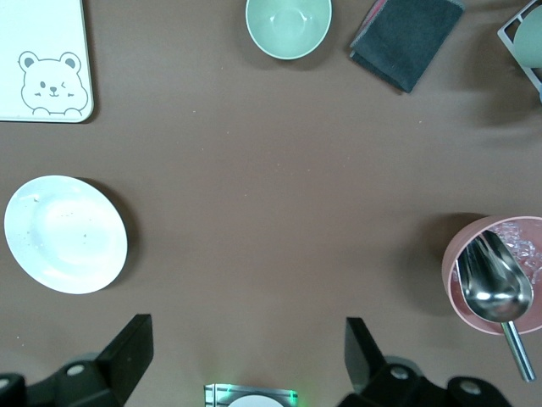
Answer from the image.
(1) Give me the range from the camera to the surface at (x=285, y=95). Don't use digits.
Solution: five hundred thirty-five millimetres
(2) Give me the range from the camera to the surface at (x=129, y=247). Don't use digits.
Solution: six hundred nineteen millimetres
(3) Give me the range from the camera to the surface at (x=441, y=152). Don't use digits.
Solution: five hundred forty-four millimetres
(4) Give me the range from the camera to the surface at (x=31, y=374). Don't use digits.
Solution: seven hundred seven millimetres
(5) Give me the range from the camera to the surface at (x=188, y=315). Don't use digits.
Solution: six hundred forty-nine millimetres
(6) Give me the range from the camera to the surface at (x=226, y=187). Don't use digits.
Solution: five hundred eighty millimetres
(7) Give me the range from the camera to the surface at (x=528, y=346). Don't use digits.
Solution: six hundred twenty-two millimetres
